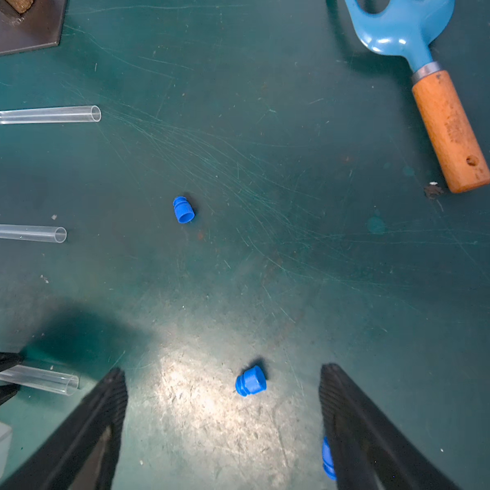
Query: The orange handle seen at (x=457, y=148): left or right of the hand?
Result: Right
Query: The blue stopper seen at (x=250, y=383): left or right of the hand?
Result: Right
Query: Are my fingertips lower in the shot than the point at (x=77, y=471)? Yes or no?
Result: No
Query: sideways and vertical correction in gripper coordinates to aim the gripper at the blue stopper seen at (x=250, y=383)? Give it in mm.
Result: 24 mm right, 100 mm down
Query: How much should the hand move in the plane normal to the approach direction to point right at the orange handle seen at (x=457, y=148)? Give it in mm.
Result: 163 mm right, 50 mm up
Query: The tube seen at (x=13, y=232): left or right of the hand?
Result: Left
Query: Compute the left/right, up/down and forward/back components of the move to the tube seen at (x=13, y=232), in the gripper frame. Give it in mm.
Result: 227 mm left, 50 mm down, 205 mm forward
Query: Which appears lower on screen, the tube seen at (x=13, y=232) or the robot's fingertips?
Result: The robot's fingertips
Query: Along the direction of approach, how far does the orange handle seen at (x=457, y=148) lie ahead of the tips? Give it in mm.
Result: 129 mm
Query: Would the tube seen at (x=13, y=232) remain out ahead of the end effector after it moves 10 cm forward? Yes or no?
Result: Yes
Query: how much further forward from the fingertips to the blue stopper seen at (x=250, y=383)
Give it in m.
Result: 0.073 m
